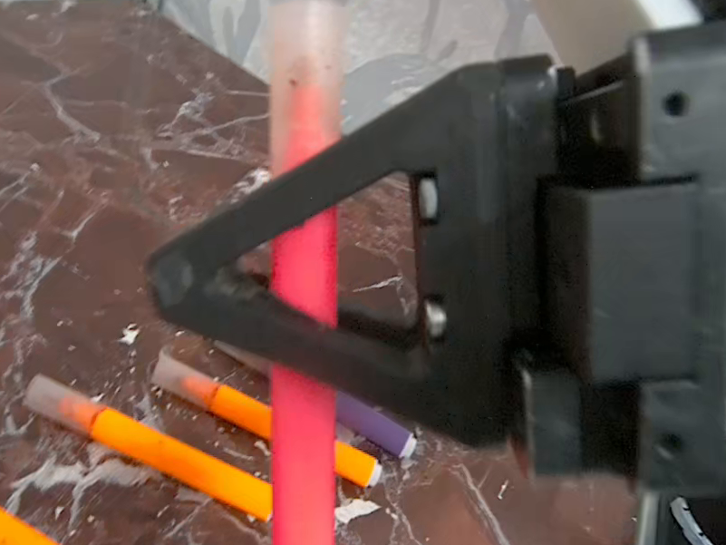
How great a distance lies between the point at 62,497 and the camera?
0.853 ft

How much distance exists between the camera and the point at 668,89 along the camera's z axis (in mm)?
86

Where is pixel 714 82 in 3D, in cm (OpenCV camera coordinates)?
(4.7, -2.3, 8.6)

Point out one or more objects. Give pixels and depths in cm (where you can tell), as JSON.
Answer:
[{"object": "red-pink pen", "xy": [301, 425], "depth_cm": 13.8}, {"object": "purple pen", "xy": [372, 425]}]

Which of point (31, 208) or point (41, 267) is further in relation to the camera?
point (31, 208)

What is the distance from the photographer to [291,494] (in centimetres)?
14.0

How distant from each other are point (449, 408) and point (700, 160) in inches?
2.16

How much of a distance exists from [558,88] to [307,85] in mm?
50

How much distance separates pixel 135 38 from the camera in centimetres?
66.8

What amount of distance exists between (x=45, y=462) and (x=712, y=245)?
10.98 inches

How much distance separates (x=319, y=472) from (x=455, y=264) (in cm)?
6.1

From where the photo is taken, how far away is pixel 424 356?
11.7cm

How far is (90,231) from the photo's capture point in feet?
1.318

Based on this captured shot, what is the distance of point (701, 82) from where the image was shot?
0.281 feet

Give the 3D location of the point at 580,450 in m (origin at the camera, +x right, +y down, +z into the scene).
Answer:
(0.036, 0.028, 0.103)

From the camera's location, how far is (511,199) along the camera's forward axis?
0.345 ft

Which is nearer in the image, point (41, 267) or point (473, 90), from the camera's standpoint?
point (473, 90)

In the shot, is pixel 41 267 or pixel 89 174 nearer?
pixel 41 267
